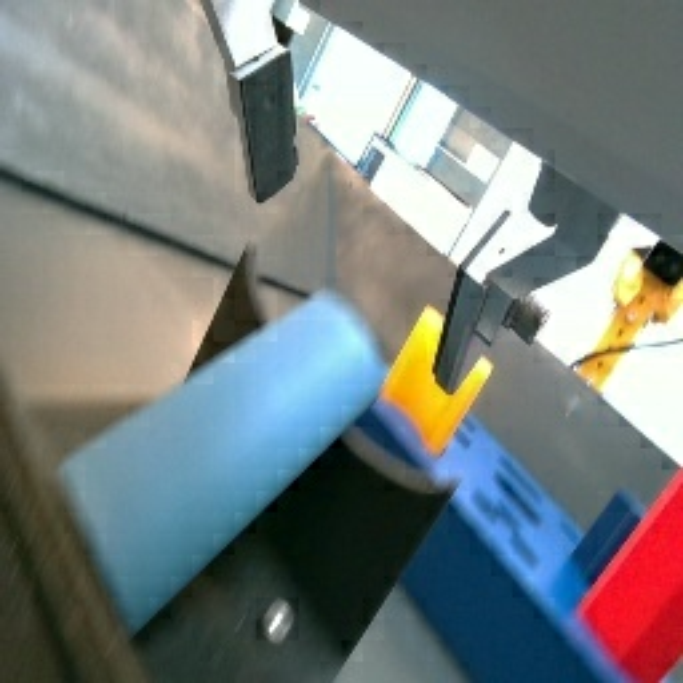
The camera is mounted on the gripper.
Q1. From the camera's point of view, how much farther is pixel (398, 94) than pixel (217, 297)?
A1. 114.1 inches

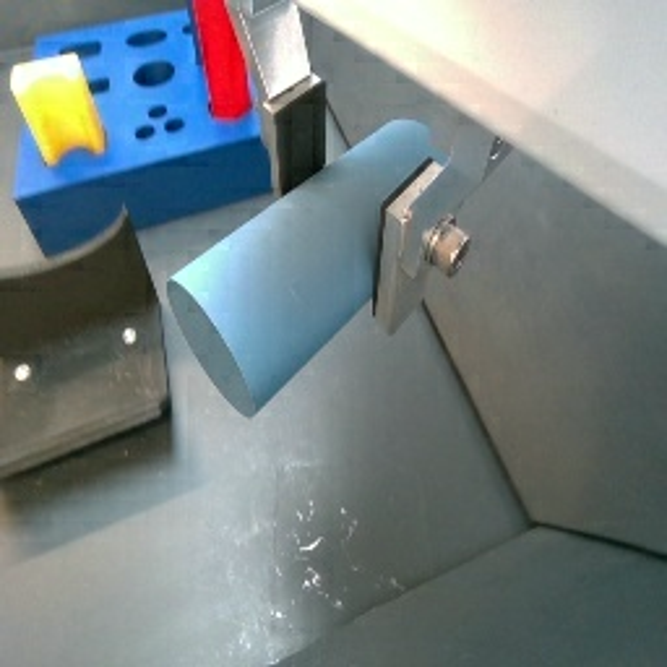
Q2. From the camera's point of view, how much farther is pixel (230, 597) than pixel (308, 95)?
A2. 4.2 inches

